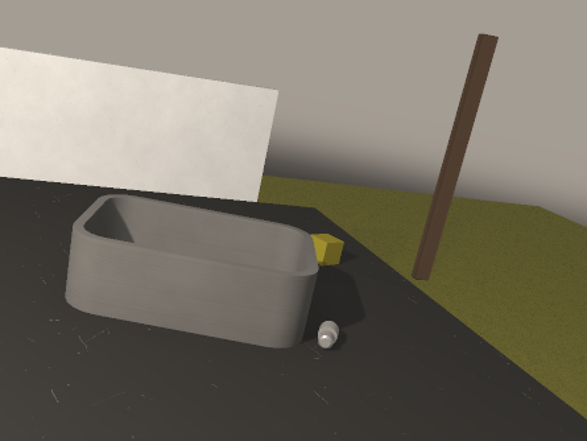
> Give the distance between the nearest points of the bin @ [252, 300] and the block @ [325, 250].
roughly 9.9 centimetres
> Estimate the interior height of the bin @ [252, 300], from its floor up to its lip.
roughly 5.4 centimetres
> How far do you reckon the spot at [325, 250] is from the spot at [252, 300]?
roughly 24.1 centimetres
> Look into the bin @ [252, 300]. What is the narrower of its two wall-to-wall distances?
roughly 12.8 centimetres
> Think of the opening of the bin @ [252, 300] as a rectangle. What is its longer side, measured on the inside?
roughly 18.5 centimetres
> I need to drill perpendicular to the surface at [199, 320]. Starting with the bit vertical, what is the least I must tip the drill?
roughly 90 degrees
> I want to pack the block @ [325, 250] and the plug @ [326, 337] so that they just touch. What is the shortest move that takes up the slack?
roughly 18.1 centimetres
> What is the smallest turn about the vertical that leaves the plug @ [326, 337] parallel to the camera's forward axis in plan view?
roughly 6 degrees
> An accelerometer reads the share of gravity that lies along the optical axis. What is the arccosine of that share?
roughly 75 degrees
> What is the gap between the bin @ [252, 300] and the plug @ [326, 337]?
roughly 1.1 centimetres
